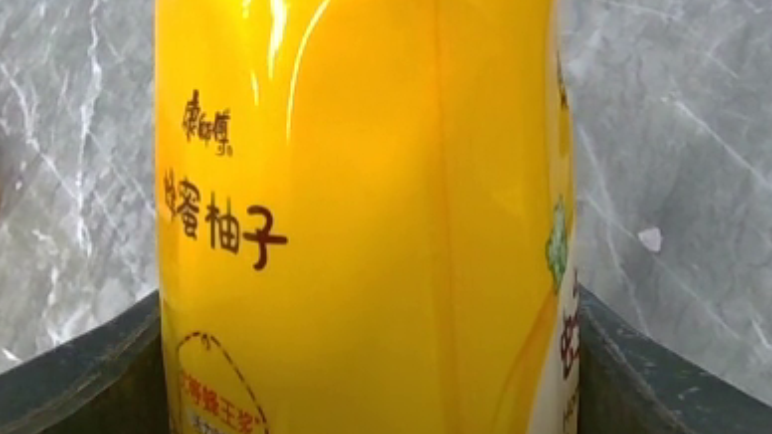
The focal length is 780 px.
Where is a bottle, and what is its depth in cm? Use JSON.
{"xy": [367, 144], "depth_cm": 7.6}
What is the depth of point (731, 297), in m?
0.290
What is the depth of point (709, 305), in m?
0.291
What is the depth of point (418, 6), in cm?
7.3
